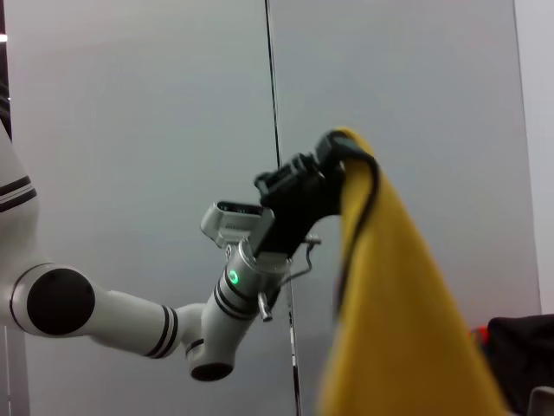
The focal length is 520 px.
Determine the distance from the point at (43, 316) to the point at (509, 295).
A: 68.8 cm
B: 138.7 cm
A
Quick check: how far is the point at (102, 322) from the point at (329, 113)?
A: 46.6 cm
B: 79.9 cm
A
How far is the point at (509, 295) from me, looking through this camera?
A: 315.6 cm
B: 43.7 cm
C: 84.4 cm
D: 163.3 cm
C
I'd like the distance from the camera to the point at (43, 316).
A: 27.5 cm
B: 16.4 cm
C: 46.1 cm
C
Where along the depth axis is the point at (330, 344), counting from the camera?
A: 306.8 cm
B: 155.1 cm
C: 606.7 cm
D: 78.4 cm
D
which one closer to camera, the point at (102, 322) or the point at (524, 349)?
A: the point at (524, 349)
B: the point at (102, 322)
B
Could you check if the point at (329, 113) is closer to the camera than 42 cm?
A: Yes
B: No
B
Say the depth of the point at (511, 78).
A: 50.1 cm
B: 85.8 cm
B
